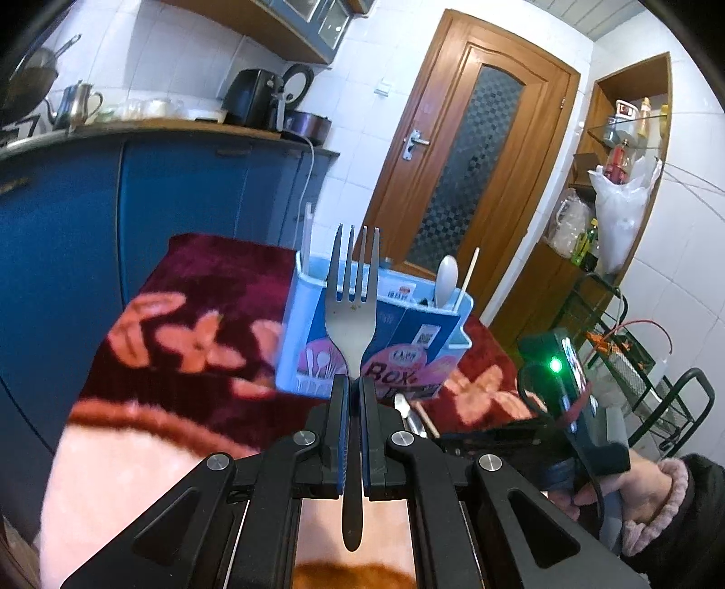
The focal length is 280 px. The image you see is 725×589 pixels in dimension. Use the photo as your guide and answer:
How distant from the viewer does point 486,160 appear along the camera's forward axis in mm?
1217

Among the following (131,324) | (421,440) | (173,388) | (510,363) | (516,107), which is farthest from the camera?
(516,107)

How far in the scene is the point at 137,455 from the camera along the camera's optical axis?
0.451 feet

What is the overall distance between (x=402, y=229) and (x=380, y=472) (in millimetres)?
1524

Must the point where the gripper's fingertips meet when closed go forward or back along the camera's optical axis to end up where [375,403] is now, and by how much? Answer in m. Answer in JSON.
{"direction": "back", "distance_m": 0.031}

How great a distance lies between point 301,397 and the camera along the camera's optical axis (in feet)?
0.814

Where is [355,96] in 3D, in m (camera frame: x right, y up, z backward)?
(-0.006, 1.176, -1.217)

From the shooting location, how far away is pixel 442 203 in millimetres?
1382

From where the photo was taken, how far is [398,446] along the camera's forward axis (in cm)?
7.5

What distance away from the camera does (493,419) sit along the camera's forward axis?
0.976 feet

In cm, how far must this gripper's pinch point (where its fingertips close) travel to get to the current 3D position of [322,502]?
11.5

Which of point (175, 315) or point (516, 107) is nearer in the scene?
point (175, 315)

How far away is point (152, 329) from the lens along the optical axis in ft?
0.796

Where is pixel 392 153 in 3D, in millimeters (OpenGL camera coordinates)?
(189, 828, -1313)

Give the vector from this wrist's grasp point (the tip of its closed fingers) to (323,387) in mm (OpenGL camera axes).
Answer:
(-30, -36, -120)

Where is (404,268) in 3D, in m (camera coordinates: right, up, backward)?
(0.276, 0.238, -1.585)

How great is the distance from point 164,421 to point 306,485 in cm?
17.9

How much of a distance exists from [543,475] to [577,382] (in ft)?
0.200

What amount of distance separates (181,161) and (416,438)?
0.706m

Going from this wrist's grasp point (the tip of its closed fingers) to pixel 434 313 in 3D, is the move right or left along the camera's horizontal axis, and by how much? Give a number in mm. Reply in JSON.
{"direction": "right", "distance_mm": 63}

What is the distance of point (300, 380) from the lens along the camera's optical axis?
243mm

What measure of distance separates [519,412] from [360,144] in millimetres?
1485

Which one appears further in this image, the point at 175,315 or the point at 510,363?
the point at 510,363

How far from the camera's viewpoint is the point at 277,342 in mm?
301

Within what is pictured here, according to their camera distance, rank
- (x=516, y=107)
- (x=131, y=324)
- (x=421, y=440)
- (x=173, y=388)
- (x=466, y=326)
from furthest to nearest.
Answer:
(x=516, y=107) > (x=466, y=326) > (x=131, y=324) > (x=173, y=388) > (x=421, y=440)

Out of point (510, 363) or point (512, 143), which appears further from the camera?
point (512, 143)

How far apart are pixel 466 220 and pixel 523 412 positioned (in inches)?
51.38
